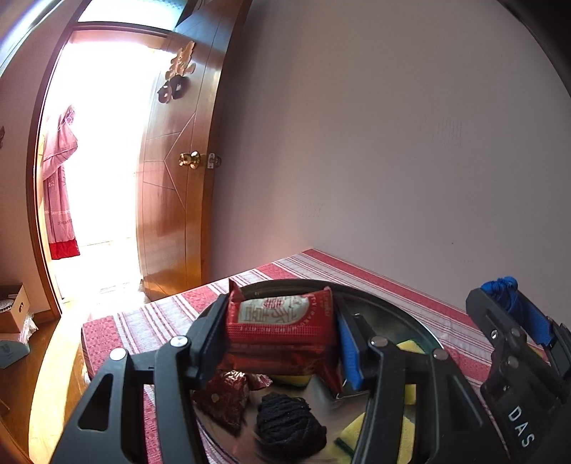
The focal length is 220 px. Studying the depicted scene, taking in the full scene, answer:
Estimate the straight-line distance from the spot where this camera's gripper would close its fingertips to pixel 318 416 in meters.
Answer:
0.138

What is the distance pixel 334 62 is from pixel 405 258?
0.565 metres

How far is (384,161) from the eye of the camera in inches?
17.64

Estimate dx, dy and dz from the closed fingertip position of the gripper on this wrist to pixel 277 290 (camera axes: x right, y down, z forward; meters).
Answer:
(-0.002, 0.025, 0.150)

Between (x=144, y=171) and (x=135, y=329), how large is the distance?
1118mm

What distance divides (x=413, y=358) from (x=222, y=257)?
0.871m

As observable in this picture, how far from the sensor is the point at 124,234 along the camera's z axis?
2105 millimetres

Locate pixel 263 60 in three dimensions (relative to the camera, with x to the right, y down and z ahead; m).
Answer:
(-0.056, -0.659, 0.575)

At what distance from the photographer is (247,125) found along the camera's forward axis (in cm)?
68.0

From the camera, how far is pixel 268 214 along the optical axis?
2.289 feet

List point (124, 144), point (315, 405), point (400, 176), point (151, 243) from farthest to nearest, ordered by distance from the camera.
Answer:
point (124, 144)
point (151, 243)
point (400, 176)
point (315, 405)

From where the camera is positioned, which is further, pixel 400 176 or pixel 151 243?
pixel 151 243

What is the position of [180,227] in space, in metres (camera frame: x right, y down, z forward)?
(-0.406, -0.071, 0.829)

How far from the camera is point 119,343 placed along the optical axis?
188 mm

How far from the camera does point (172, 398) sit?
0.046 metres

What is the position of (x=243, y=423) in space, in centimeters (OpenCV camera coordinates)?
(-3.2, 15.9, 14.3)

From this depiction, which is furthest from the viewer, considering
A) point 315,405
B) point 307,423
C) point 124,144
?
point 124,144

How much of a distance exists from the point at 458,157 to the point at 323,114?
0.367 meters

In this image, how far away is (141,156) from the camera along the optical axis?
1029 millimetres

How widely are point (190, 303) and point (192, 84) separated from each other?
0.831 m

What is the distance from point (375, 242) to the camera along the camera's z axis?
1.655 ft

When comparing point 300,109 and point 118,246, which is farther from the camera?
point 118,246

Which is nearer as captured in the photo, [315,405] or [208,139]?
[315,405]

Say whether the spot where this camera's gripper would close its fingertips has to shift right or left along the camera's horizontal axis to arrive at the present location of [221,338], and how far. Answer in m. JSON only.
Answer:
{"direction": "left", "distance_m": 0.025}

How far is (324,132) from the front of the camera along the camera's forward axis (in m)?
0.524

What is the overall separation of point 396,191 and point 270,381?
0.467m

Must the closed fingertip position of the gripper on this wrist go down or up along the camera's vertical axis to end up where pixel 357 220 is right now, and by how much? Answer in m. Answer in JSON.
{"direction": "up", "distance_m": 0.095}
